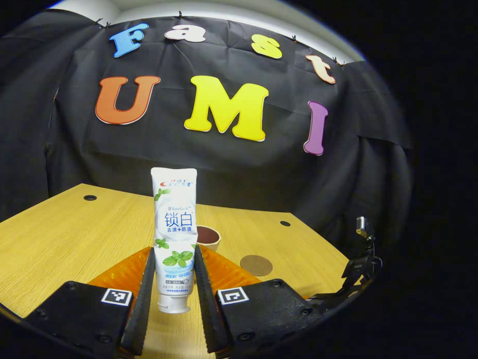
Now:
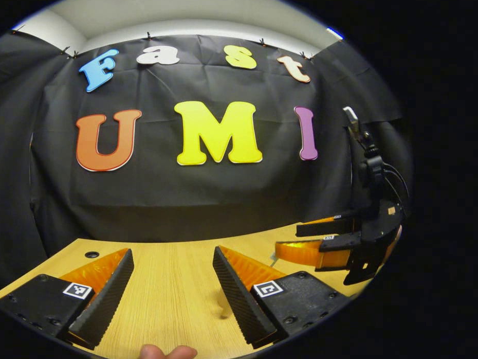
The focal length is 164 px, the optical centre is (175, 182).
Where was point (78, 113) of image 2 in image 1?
[103, 74]
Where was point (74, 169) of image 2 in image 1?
[91, 120]
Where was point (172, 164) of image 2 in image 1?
[179, 127]
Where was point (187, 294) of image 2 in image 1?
hidden
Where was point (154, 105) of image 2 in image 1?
[173, 74]
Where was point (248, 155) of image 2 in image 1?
[251, 133]
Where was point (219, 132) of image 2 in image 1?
[228, 107]
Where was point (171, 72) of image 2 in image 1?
[195, 49]
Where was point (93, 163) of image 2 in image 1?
[109, 116]
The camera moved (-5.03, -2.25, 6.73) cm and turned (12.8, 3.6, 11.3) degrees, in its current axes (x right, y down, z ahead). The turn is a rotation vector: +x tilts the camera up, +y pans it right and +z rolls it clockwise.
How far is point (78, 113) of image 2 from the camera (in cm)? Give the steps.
Match in image 1: (103, 74)
Lens distortion: too large to triangulate
Depth: about 59.6 cm
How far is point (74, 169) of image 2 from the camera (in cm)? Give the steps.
Match in image 1: (91, 120)
Lens distortion: too large to triangulate
Depth: about 57.1 cm
